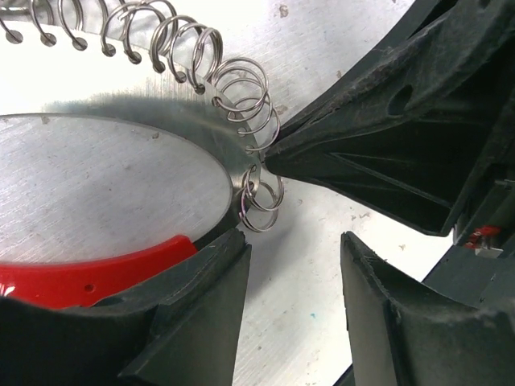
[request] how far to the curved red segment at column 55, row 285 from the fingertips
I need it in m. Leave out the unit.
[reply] 0.087
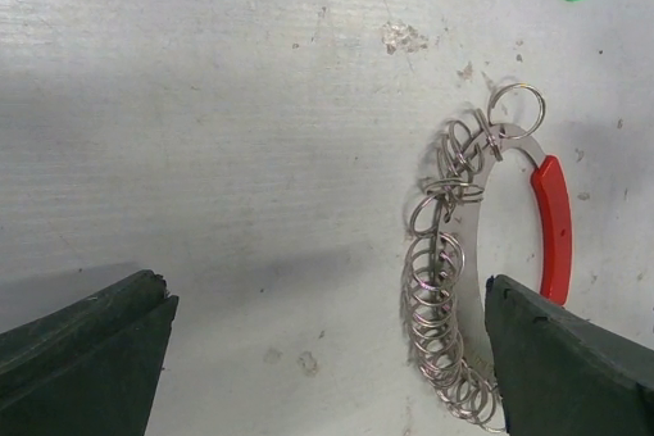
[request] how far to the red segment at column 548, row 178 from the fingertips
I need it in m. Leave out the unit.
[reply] 0.154
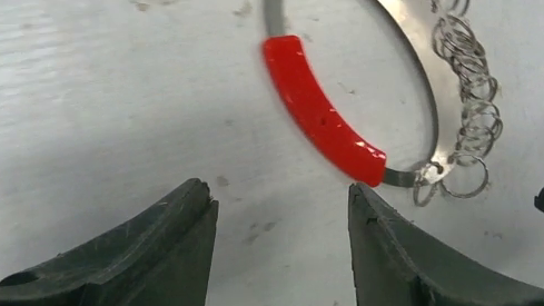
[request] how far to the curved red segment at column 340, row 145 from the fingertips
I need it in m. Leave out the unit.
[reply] 0.067
